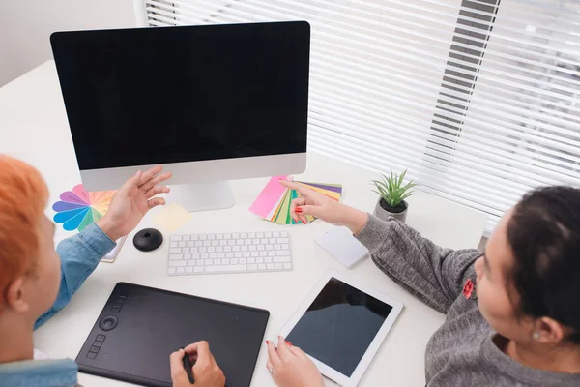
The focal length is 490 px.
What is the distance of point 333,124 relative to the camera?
1.85 metres

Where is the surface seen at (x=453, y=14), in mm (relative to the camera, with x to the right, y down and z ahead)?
(474, -516, 1417)

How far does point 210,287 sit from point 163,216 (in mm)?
274

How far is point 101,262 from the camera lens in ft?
3.68

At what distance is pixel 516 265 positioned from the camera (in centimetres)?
69

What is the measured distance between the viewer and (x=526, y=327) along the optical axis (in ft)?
2.32

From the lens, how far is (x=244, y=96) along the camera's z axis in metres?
1.09

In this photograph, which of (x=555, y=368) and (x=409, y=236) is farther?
(x=409, y=236)

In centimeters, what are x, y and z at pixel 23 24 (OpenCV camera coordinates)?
(-121, -77, 222)

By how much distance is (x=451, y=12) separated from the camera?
1418 millimetres

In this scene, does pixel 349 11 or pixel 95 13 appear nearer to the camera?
pixel 349 11

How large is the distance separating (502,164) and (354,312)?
0.86 meters

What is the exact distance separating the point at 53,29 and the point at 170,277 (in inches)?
63.3

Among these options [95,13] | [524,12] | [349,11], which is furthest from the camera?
[95,13]

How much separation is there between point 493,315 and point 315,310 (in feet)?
1.27

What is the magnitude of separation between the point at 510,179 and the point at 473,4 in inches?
22.5

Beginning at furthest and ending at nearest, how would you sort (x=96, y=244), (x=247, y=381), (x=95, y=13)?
(x=95, y=13), (x=96, y=244), (x=247, y=381)

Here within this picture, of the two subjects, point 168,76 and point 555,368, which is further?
point 168,76

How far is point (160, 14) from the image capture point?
6.55 ft

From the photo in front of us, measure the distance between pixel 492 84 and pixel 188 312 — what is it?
109 centimetres

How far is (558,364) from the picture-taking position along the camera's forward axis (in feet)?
2.40

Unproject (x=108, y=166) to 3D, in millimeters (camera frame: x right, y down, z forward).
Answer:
(-416, -61, 1123)

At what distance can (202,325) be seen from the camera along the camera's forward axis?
0.99 m
